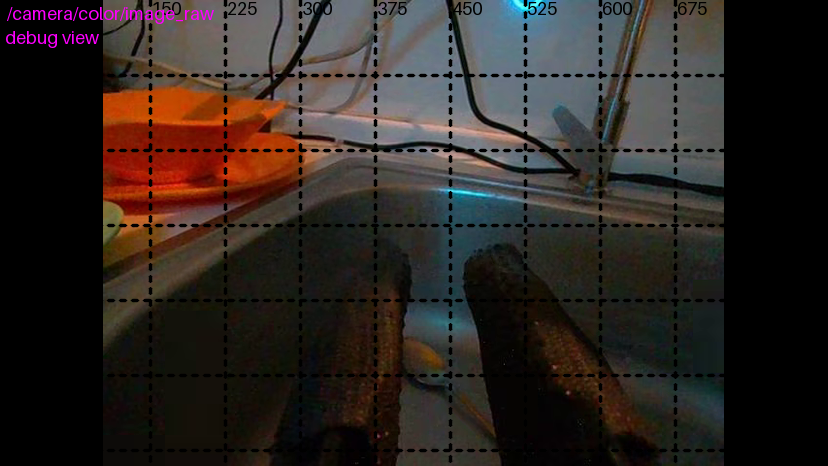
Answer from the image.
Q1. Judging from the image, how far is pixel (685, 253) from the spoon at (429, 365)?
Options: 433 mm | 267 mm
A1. 267 mm

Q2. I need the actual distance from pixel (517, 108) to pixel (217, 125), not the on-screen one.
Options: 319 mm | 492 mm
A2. 319 mm

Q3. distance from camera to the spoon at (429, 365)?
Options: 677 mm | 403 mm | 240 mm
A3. 403 mm

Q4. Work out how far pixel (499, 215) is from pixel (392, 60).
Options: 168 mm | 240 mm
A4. 240 mm

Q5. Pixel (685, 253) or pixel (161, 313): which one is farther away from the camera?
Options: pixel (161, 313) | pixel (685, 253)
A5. pixel (685, 253)

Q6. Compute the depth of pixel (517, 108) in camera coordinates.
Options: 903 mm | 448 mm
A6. 448 mm

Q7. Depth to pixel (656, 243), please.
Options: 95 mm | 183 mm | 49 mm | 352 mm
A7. 352 mm

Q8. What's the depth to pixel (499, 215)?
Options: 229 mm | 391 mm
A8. 391 mm

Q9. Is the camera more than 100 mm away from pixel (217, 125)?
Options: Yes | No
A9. Yes

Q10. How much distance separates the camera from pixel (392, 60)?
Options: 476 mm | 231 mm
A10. 476 mm

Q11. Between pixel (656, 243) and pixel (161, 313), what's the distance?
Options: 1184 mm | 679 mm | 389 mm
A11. 389 mm

